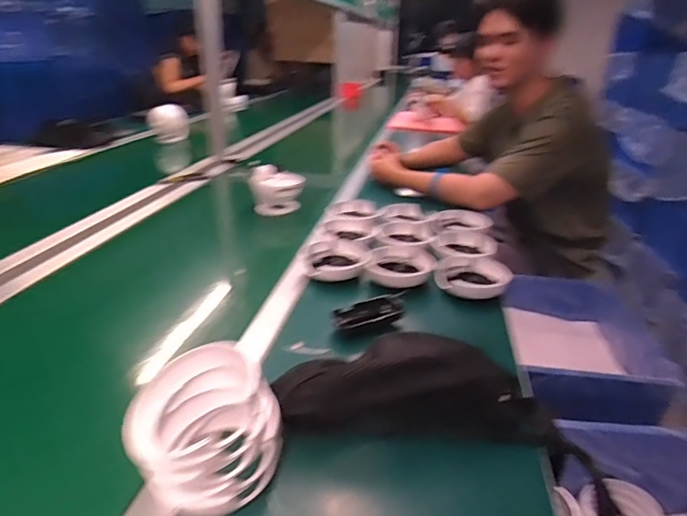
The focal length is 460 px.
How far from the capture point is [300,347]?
65.6cm

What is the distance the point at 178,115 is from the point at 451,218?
1.38 metres

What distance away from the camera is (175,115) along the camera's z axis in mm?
1939

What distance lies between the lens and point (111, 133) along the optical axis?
74.24 inches

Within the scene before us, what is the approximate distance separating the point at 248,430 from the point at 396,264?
500 millimetres

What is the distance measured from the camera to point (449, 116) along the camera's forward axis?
2533 millimetres

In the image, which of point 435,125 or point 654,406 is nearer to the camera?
point 654,406

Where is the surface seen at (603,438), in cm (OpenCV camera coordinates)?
(42.2, 29.2, 73.8)

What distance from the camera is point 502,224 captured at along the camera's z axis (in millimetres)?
1459

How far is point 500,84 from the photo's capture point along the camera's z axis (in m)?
1.30

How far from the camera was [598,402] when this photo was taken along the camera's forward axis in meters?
0.87

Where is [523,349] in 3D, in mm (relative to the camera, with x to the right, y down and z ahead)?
(514, 259, 1300)

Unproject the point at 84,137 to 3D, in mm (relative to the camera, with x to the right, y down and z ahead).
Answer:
(-1005, -472, 1843)

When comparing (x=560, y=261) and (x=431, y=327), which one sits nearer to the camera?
(x=431, y=327)

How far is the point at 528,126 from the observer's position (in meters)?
1.25

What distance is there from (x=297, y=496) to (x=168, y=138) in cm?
181.6

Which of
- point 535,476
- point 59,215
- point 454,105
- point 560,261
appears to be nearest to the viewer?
point 535,476

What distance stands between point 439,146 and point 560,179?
1.623 feet

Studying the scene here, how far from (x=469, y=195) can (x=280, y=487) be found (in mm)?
977

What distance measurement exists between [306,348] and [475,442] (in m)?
0.27

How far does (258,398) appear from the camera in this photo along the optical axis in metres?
0.44

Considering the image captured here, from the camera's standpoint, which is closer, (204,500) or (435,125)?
(204,500)

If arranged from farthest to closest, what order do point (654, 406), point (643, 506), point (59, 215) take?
point (59, 215), point (654, 406), point (643, 506)
